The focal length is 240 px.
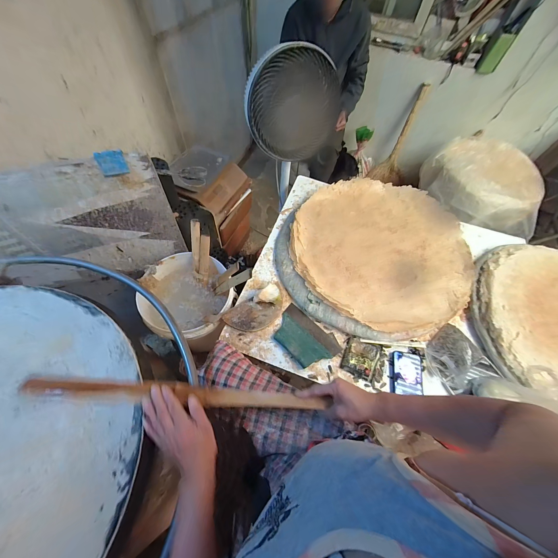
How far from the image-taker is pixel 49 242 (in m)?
0.72

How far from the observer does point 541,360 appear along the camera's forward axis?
664 mm

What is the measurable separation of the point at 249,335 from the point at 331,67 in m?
0.79

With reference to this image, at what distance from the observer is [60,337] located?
18.82 inches

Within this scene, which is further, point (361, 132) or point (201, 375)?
point (361, 132)

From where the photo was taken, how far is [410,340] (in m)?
0.71

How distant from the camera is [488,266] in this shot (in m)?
0.81

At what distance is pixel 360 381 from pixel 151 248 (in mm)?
834

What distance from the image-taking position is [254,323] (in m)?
0.69

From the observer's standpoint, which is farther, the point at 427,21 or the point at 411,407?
the point at 427,21

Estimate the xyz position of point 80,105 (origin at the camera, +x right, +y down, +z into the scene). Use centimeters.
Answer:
(-71.7, -62.4, 85.7)

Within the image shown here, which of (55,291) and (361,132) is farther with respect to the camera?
(361,132)

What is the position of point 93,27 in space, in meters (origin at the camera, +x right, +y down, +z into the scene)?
(-0.629, -0.850, 0.810)

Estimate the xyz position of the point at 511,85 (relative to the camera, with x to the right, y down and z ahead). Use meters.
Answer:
(1.398, -1.163, 1.450)

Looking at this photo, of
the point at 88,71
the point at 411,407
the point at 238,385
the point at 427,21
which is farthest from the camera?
the point at 427,21

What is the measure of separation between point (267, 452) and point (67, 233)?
82.7 cm

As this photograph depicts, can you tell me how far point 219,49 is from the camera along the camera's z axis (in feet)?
4.64

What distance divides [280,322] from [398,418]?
1.254 feet

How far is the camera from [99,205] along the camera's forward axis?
2.293 feet

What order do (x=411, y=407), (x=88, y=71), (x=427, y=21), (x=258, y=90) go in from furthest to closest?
(x=427, y=21) → (x=88, y=71) → (x=258, y=90) → (x=411, y=407)

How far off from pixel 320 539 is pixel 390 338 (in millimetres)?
560

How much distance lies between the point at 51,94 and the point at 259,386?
111.3 centimetres

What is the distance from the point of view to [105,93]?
0.92 meters
